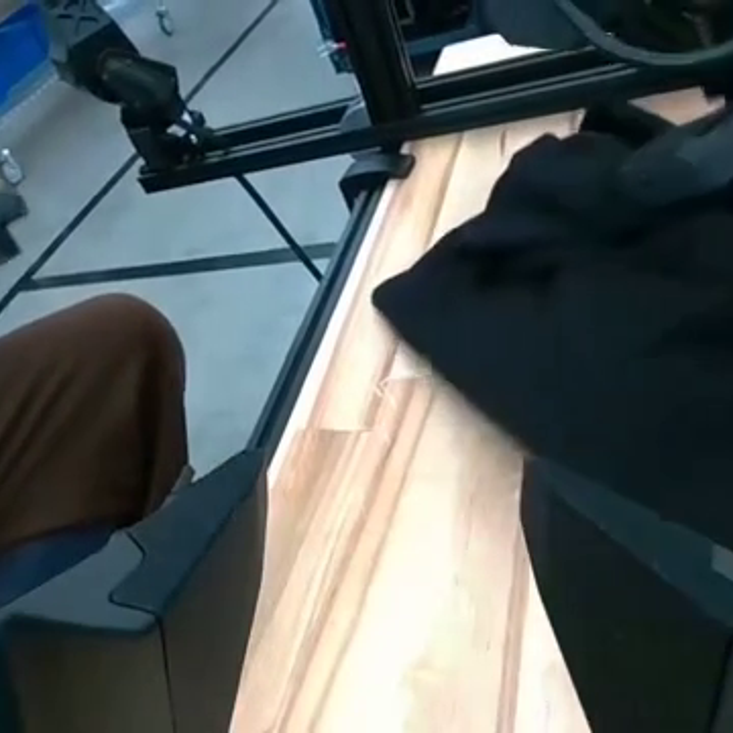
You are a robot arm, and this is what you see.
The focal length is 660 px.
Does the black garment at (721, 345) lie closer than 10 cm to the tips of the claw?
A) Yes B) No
B)
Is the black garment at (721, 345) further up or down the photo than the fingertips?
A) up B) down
A)
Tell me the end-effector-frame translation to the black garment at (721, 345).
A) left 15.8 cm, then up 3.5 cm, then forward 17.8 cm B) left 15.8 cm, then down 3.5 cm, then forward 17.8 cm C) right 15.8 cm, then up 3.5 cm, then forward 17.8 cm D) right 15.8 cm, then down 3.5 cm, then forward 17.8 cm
D)
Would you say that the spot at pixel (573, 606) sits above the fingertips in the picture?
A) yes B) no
B)
